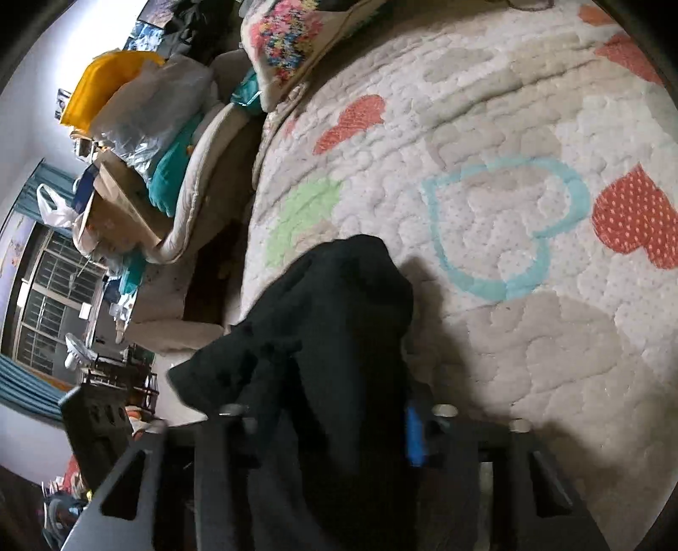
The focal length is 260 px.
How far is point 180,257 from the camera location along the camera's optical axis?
0.651 metres

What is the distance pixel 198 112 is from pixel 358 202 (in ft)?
2.087

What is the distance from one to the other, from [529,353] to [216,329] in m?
1.194

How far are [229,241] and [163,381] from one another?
1.521 meters

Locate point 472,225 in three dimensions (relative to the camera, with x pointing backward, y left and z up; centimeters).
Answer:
(-12.3, -7.4, 3.5)

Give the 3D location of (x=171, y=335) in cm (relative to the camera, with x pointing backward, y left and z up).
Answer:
(-105.5, 78.3, -20.9)

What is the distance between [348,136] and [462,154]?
0.127 meters

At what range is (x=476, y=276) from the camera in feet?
0.379

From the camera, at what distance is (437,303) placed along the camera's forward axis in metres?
0.126

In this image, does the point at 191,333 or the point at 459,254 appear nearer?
the point at 459,254

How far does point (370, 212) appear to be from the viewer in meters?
0.174

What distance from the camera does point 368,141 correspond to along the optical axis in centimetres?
19.8

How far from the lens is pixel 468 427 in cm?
6.5

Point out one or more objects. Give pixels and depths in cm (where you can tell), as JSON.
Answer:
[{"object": "yellow bag", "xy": [106, 80]}, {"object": "quilt", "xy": [529, 211], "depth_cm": 10.0}]

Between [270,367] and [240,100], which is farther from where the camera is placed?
[240,100]

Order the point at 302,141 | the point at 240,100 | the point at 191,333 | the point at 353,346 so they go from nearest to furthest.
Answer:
the point at 353,346, the point at 302,141, the point at 240,100, the point at 191,333

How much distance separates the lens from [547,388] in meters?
0.076

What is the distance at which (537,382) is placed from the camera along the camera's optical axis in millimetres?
80
